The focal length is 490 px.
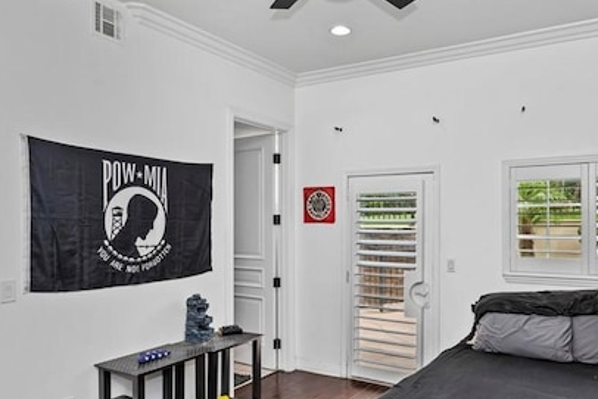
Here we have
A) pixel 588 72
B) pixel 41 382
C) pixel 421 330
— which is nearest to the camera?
pixel 41 382

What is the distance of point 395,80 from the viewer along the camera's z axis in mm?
4538

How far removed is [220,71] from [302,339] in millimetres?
2715

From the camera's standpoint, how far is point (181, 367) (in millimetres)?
3669

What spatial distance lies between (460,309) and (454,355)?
37.8 inches

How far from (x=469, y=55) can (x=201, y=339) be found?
10.4ft

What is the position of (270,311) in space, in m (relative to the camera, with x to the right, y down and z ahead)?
(-0.29, 1.15, 5.06)

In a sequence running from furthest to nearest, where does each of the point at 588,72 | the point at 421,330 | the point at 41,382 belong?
the point at 421,330, the point at 588,72, the point at 41,382

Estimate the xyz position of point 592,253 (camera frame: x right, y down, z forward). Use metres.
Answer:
(2.19, 0.41, 3.53)

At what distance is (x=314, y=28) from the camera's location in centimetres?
383

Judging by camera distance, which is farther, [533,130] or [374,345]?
[374,345]

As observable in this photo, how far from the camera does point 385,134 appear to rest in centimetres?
459

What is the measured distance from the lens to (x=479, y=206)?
4.06m

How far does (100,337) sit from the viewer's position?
324cm

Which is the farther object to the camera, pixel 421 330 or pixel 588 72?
pixel 421 330

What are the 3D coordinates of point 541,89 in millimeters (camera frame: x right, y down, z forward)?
(1934, -879, 3821)

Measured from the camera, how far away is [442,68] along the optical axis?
4.28m

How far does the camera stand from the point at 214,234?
161 inches

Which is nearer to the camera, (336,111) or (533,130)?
(533,130)

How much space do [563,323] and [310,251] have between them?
2.49 meters

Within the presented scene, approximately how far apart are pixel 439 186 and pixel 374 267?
0.95 metres

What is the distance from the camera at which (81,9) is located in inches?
125

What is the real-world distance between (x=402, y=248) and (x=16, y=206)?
299 cm
